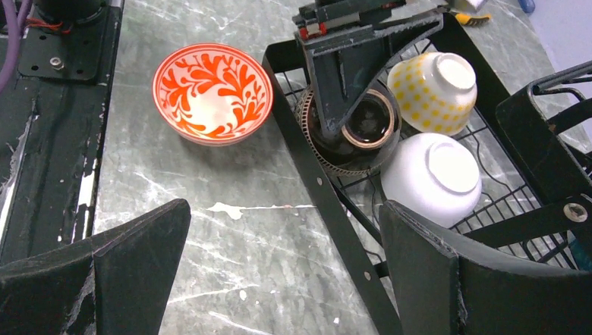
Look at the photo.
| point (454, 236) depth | 98 mm. |
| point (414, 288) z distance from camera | 106 mm. |
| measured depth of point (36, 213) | 289 mm. |
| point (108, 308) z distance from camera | 87 mm. |
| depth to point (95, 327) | 82 mm. |
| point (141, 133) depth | 346 mm. |
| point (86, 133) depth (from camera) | 330 mm. |
